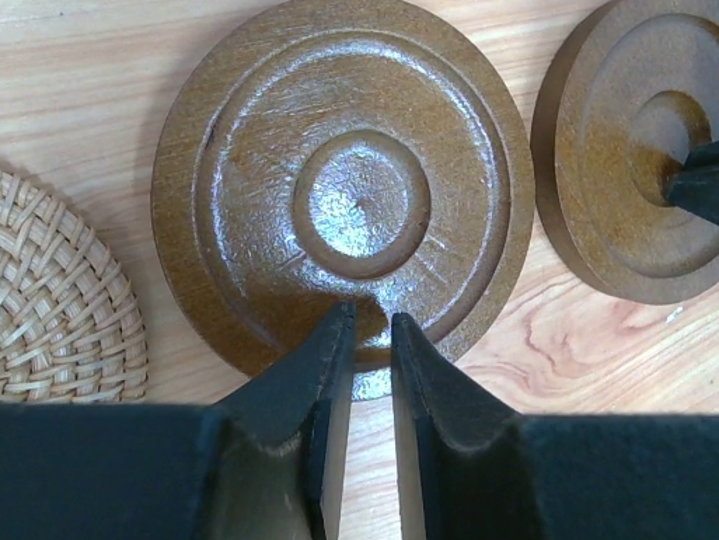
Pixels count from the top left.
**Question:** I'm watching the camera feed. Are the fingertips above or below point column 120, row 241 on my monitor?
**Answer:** Below.

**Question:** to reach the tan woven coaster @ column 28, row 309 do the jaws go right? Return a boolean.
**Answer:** False

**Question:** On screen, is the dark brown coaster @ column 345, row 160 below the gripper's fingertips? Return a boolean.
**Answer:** False.

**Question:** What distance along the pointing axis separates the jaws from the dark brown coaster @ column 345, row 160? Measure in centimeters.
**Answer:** 3.1 centimeters.

